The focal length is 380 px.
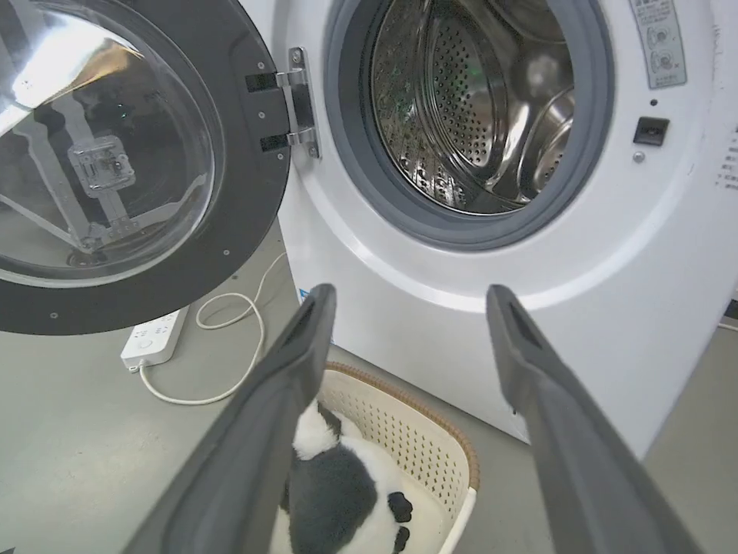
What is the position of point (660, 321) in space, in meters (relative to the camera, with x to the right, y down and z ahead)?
(0.275, 0.042, 0.332)

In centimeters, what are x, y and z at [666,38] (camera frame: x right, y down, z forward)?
(21.8, -17.6, 25.0)

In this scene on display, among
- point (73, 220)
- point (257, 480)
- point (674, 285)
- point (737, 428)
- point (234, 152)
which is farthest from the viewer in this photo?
point (737, 428)

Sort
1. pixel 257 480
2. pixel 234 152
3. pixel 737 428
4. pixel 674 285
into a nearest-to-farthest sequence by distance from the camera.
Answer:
pixel 257 480 → pixel 674 285 → pixel 234 152 → pixel 737 428

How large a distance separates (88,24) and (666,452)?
873 millimetres

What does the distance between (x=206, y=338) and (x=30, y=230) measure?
1.747ft

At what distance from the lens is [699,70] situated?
24.4 cm

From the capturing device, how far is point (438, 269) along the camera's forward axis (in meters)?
0.51

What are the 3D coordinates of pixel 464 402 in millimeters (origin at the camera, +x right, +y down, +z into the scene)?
(152, 198, 588)

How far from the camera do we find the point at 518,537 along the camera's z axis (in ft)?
1.56

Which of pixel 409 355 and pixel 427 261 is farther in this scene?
pixel 409 355

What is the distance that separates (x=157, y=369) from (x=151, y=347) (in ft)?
0.16

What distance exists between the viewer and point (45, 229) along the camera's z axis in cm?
37.8

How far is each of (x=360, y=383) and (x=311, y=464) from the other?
0.12 meters

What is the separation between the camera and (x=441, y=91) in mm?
748

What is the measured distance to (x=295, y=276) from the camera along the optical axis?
0.72 m

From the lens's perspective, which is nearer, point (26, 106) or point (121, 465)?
point (26, 106)

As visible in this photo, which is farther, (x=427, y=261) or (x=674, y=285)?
(x=427, y=261)

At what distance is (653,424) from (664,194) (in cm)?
26.1

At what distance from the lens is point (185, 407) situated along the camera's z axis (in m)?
0.71

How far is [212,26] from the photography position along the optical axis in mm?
411

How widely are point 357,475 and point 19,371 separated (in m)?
0.85

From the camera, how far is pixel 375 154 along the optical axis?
543 mm
